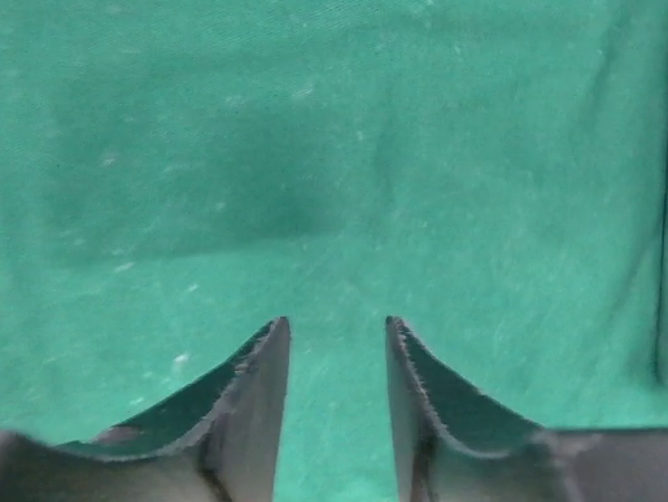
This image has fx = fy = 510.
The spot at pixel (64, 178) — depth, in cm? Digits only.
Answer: 15.7
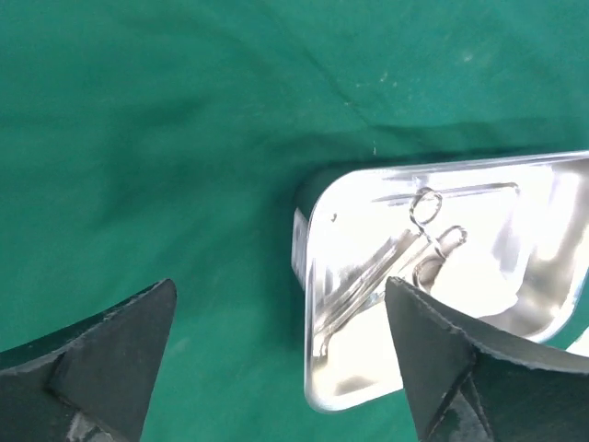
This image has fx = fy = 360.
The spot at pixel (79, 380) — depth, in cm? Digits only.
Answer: 8.1
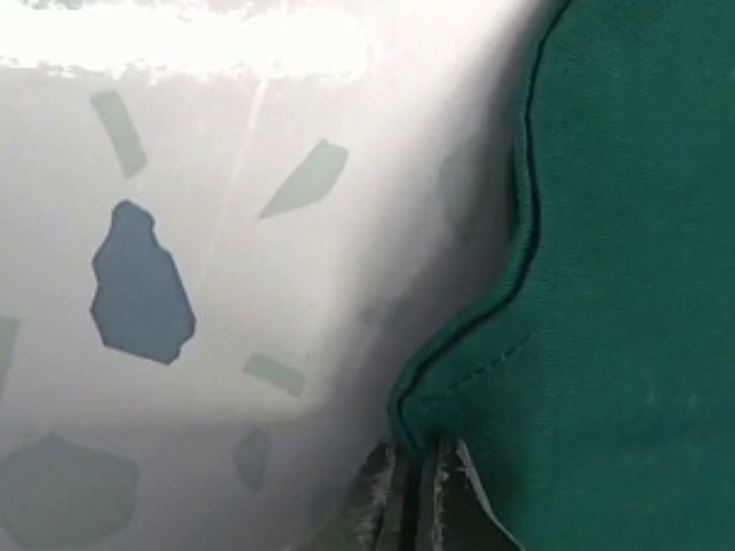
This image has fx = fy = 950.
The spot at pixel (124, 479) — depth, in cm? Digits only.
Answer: 12.8
